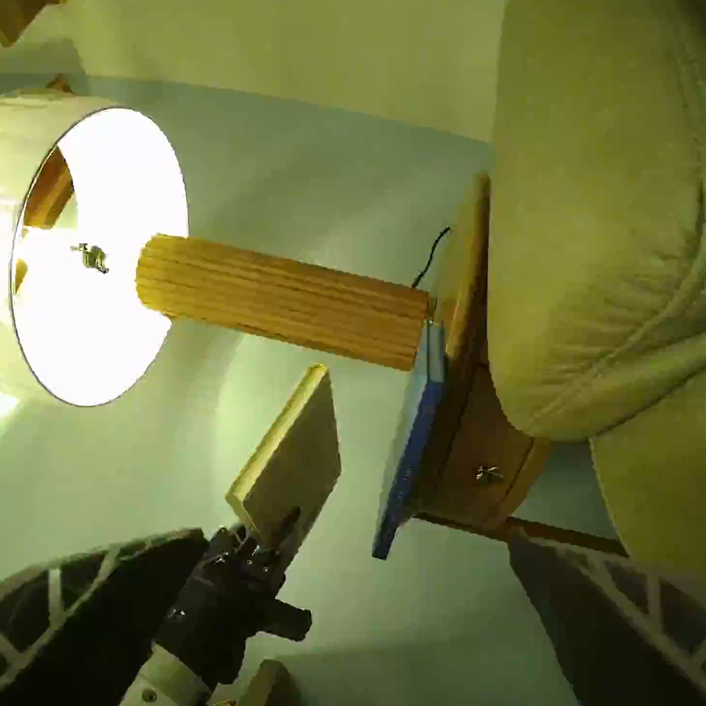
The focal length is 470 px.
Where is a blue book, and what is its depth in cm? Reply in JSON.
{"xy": [422, 396], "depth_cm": 37.7}
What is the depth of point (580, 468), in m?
1.004
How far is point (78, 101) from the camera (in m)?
0.539
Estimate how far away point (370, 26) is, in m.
1.015
